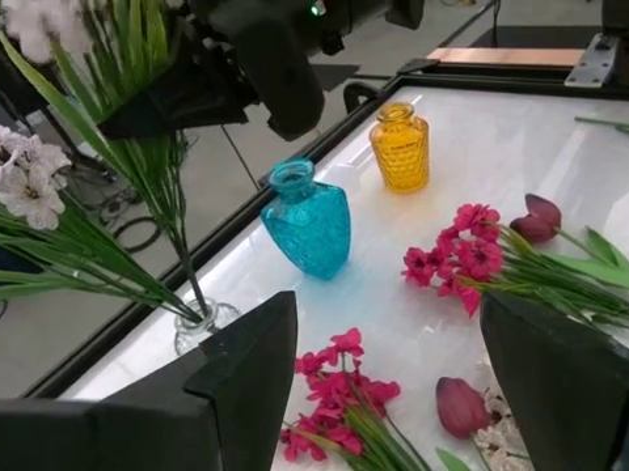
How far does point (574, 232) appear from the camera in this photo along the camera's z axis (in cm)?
42.6

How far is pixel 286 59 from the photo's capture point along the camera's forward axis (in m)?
0.189

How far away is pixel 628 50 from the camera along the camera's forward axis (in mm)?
548

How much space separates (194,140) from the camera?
318.2 cm

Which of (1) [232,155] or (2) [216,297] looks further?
(1) [232,155]

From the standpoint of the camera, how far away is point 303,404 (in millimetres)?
370

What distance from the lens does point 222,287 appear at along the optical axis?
20.34 inches

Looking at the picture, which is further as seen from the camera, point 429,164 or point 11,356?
point 11,356

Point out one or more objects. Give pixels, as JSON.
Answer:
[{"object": "clear vase", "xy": [203, 326]}]

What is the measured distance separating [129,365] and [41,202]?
0.252 metres

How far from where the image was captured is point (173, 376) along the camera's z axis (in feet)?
0.216

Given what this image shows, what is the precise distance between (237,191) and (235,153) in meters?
0.489

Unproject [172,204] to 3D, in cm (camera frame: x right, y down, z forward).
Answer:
(-8.7, -1.9, 26.9)

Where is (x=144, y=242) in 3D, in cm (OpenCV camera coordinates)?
(-86.9, 3.8, 225.3)

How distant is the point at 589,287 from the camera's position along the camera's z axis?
354 millimetres

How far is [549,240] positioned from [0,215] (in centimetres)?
46.2

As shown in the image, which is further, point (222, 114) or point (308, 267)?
point (308, 267)

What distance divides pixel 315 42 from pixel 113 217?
2582mm
